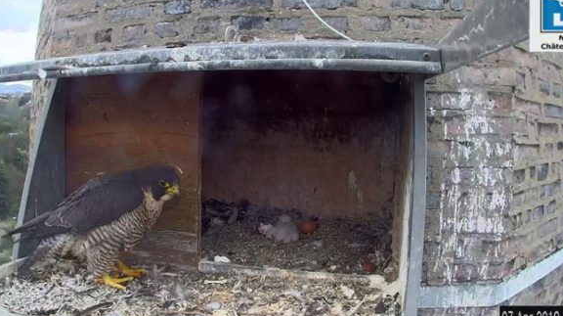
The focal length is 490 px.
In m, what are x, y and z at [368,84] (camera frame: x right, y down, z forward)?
(0.46, -0.39, 2.59)

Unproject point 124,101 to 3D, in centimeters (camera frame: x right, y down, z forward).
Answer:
(-73, -26, 226)

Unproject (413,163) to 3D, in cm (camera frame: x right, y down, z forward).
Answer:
(48, 2, 181)

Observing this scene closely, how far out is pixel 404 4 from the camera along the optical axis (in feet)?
6.96

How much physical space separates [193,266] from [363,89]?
126 centimetres

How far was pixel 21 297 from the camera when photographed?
1963 mm

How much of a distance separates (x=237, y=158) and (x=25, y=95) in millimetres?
1654

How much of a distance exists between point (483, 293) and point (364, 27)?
124 cm

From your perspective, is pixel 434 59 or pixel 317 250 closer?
pixel 434 59

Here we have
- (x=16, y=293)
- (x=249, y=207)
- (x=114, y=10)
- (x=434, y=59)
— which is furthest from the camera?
(x=249, y=207)

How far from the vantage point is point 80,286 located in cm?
211

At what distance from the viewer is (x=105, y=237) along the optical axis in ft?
6.94

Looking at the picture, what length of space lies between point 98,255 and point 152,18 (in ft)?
3.72

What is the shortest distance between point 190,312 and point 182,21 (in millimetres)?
1308

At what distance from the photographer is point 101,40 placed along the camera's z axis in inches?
98.2

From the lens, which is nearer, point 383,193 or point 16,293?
point 16,293

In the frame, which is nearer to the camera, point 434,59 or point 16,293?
point 434,59

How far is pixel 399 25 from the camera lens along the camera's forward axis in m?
2.12

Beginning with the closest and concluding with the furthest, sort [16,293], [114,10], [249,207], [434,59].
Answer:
[434,59], [16,293], [114,10], [249,207]

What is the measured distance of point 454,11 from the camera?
2129 millimetres

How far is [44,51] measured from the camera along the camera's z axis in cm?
293

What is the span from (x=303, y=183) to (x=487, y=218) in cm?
107

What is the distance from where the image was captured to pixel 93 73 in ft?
5.75
